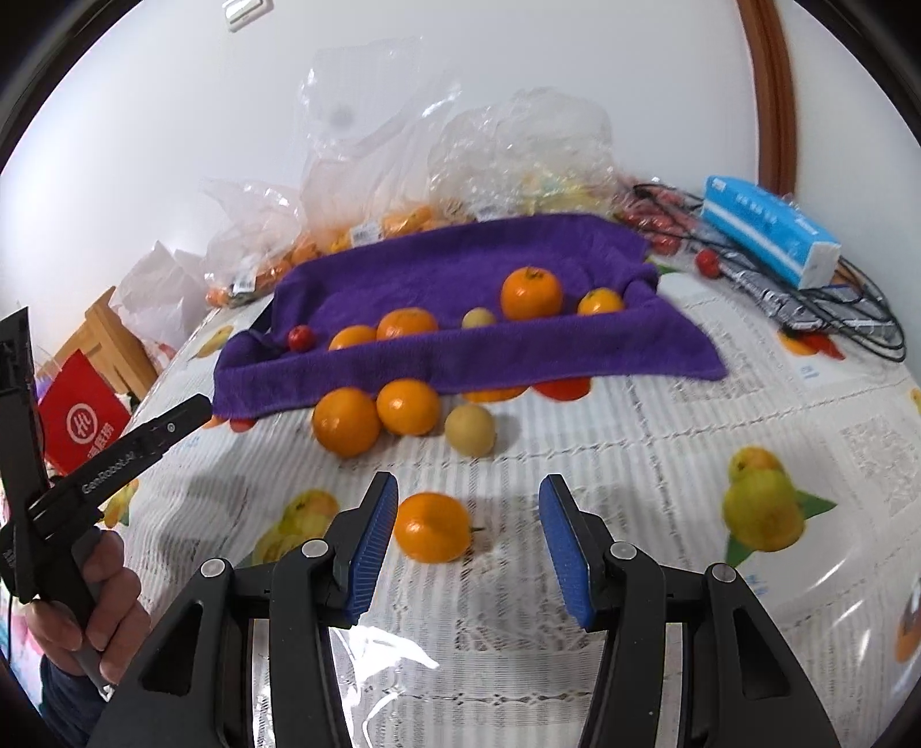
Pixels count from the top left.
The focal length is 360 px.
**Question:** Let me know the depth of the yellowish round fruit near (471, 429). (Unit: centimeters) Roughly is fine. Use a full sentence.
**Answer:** In this image, the depth of the yellowish round fruit near (471, 429) is roughly 17 centimeters.

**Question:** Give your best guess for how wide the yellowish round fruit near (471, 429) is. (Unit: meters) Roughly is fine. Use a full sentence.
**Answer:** In reality, the yellowish round fruit near (471, 429) is 0.03 meters wide.

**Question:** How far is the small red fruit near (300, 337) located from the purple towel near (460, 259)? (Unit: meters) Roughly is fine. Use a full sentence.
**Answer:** A straight line from the small red fruit near (300, 337) to the purple towel near (460, 259) would be 0.18 meters long.

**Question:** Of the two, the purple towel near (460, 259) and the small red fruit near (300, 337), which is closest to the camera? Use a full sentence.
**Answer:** Measured from the camera, the closer of the purple towel near (460, 259) and the small red fruit near (300, 337) is the small red fruit.

